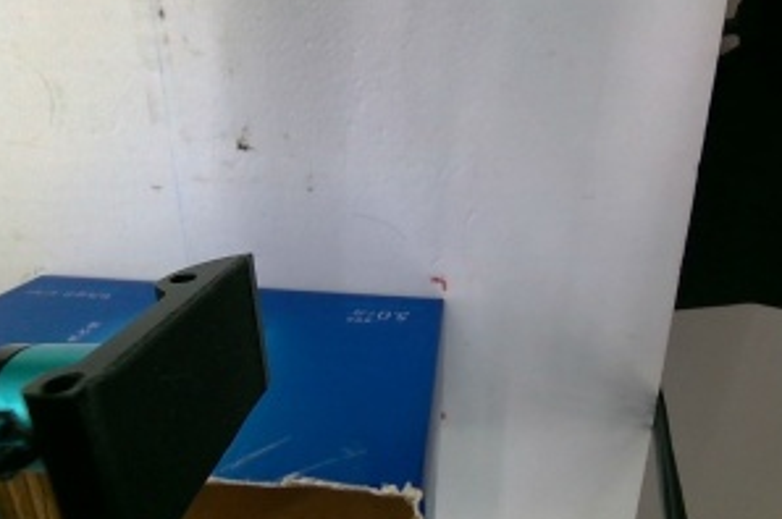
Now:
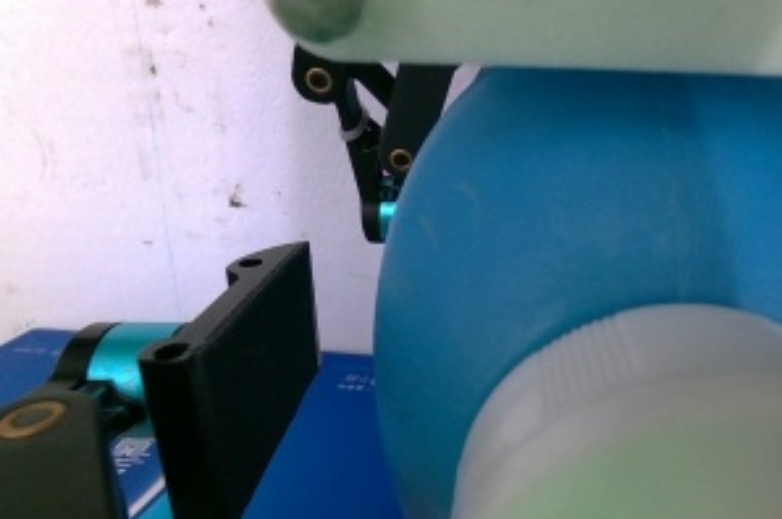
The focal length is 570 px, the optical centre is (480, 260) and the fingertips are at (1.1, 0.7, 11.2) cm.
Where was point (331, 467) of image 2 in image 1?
[350, 383]
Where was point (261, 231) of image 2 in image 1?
[268, 175]
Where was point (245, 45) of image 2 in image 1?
out of view
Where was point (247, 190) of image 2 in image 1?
[255, 133]
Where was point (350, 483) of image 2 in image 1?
[369, 394]
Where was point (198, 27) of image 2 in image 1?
out of view
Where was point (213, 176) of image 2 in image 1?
[221, 120]
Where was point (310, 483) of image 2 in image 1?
[331, 395]
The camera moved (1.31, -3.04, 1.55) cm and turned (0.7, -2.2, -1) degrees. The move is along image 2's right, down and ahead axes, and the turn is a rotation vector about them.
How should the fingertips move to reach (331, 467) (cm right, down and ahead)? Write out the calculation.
Match in image 1: (350, 383)
Lens distortion: small
Corrected for the turn = (350, 383) rotated by (-0.7, 2.2, 1) degrees = (370, 387)
Disparity in y = 387 - 467 = -80 px
Pixels from centre = 387 - 260 = 127 px
Depth = (focal length * move down - pixels from centre * move ahead) / disparity = (570 * (-3.04) - 127 * 1.55) / (-80) = (-1732.8 - 196.85) / (-80) = -1929.65 / (-80) = 24.1 cm
Right of the camera = (x - centre x) * depth / focal length = (331 - 480) * 24.1 / 570 = -6.3 cm
Down from the camera = (y - centre y) * depth / focal length = (467 - 260) * 24.1 / 570 = 8.8 cm
From the fingertips = (right, down, depth) - fingertips = (-6.3, 8.8, 24.1) - (1.1, 0.7, 11.2) = (-7.4, 8.1, 12.9) cm
Is that point where the fingertips would close? no
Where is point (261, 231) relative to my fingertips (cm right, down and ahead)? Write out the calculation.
Match in image 1: (268, 175)
Lens distortion: small
Corrected for the turn = (268, 175) rotated by (-0.7, 2.2, 1) degrees = (294, 180)
Disparity in y = 180 - 231 = -51 px
Pixels from centre = 180 - 260 = -80 px
Depth = (focal length * move down - pixels from centre * move ahead) / disparity = (570 * (-3.04) - (-80) * 1.55) / (-51) = (-1732.8 - (-124)) / (-51) = -1608.8 / (-51) = 31.5 cm
Right of the camera = (x - centre x) * depth / focal length = (261 - 480) * 31.5 / 570 = -12.1 cm
Down from the camera = (y - centre y) * depth / focal length = (231 - 260) * 31.5 / 570 = -1.6 cm
From the fingertips = (right, down, depth) - fingertips = (-12.1, -1.6, 31.5) - (1.1, 0.7, 11.2) = (-13.2, -2.3, 20.3) cm
Is that point where the fingertips would close? no
